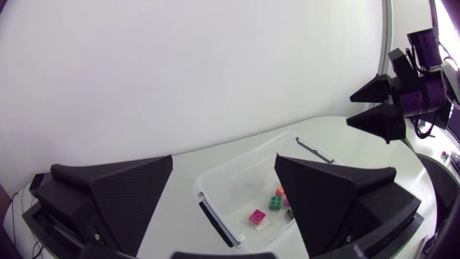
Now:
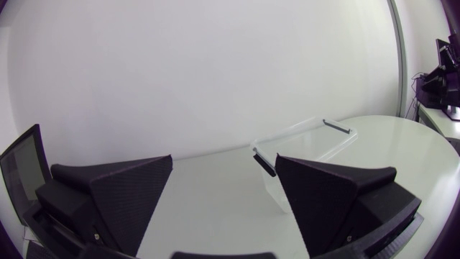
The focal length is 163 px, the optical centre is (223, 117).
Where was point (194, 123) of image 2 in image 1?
[123, 125]
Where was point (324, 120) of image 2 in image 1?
[297, 138]
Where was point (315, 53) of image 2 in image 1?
[288, 41]
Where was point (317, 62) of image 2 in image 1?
[289, 52]
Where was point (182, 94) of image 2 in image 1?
[105, 87]
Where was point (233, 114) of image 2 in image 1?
[173, 113]
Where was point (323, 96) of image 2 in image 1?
[289, 92]
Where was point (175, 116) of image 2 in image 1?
[99, 117]
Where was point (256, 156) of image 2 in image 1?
[203, 205]
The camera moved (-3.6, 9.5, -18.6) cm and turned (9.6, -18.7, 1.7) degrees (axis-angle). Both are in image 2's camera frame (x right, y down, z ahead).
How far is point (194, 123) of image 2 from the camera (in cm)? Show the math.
Same point in image 1: (123, 125)
Lens distortion: too large to triangulate
Depth ~ 74.4 cm
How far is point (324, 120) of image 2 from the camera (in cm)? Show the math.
Same point in image 1: (297, 138)
Lens distortion: too large to triangulate
Depth ~ 47.6 cm
